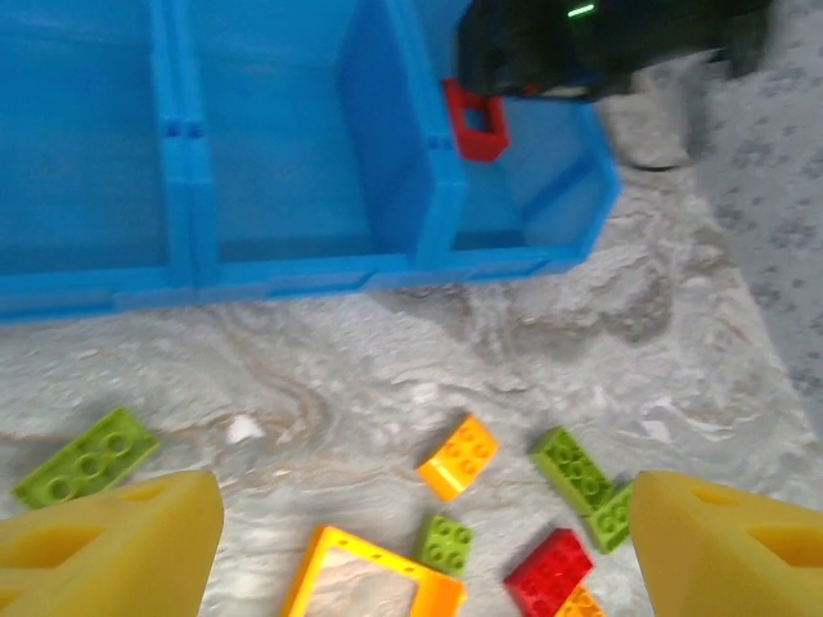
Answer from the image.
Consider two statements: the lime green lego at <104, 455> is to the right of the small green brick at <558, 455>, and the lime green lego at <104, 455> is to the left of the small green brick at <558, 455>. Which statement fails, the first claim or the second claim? the first claim
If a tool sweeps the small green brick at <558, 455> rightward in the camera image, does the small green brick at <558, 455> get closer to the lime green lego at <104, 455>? no
